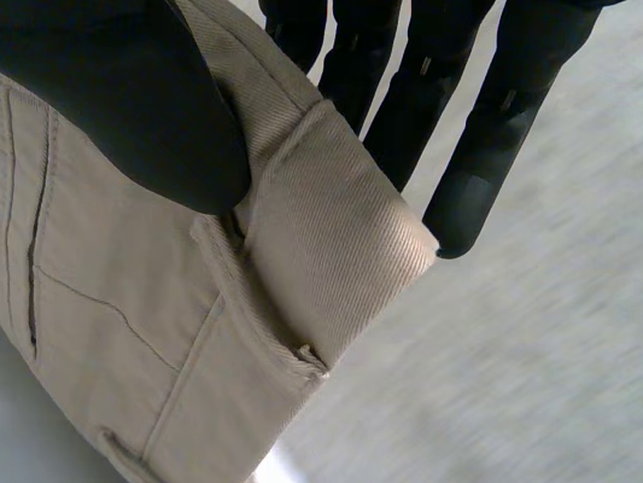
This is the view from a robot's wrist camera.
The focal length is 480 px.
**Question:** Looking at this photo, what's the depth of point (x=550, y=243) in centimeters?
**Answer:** ~52.1 centimeters

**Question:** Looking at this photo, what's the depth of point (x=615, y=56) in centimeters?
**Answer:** ~53.5 centimeters

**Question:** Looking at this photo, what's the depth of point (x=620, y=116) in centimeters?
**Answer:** ~52.6 centimeters

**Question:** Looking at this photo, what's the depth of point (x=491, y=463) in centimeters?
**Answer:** ~50.3 centimeters

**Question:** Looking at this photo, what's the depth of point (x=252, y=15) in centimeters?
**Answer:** ~62.3 centimeters

